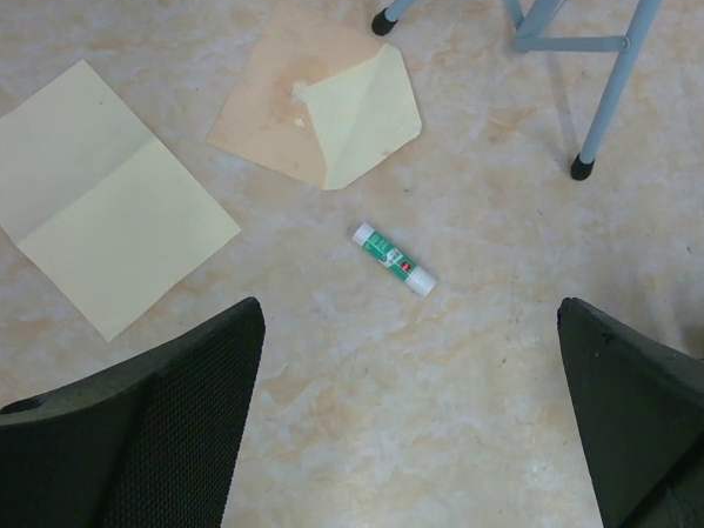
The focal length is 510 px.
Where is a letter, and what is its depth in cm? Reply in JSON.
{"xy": [87, 193], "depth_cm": 42.8}
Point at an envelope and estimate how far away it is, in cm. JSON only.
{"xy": [281, 106], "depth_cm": 46.6}
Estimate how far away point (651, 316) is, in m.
0.481
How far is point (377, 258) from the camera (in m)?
0.440
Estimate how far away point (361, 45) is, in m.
0.489
